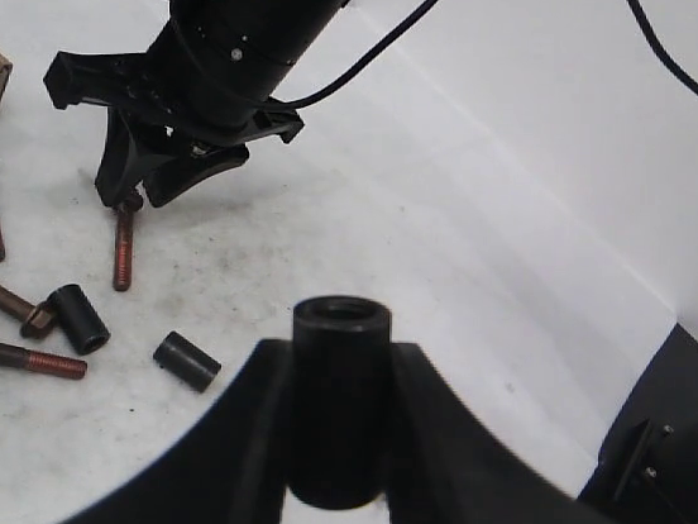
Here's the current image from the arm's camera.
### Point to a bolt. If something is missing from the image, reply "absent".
(123,246)

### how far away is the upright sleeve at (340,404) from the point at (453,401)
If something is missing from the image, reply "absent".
Looks like 0.020 meters.

